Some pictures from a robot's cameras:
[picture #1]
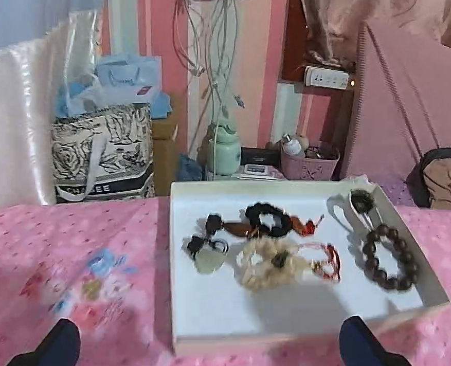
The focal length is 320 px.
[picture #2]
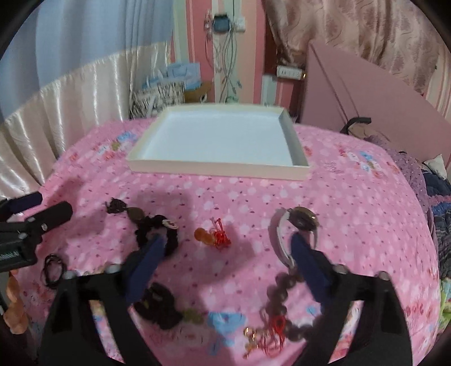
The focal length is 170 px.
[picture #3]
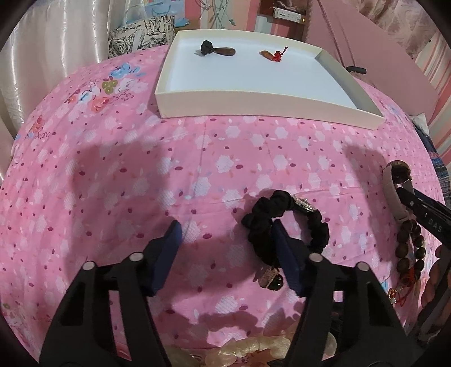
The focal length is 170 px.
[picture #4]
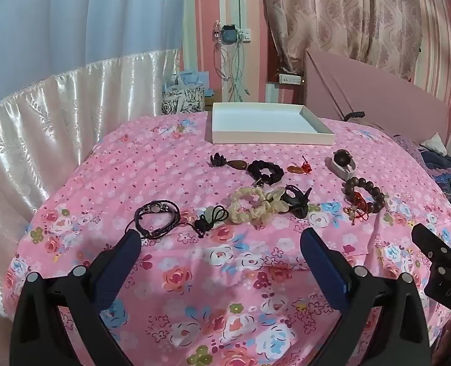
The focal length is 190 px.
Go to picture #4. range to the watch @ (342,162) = 15.4 inches
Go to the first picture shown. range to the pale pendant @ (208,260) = 14.1 inches
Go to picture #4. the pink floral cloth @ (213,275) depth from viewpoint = 8.3 inches
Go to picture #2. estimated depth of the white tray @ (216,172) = 11.4 inches
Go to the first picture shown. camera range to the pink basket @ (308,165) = 40.6 inches
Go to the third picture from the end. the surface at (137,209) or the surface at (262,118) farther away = the surface at (262,118)
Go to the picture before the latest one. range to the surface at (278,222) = 4.3 inches
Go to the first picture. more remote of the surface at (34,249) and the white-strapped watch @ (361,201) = the white-strapped watch @ (361,201)
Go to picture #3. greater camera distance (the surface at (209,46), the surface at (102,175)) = the surface at (209,46)
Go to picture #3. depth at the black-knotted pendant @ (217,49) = 9.6 inches
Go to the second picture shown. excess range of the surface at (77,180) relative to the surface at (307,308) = 5.2 inches
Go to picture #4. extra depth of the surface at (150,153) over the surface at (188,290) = 8.4 inches
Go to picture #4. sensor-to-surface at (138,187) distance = 12.8 inches
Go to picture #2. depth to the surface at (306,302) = 6.1 inches
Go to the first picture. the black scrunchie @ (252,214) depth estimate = 16.5 inches
